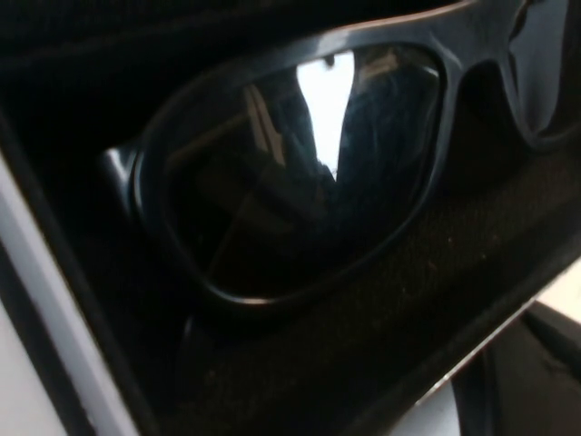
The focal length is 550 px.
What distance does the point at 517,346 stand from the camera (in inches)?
3.54

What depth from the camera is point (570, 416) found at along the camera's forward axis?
7.1 centimetres
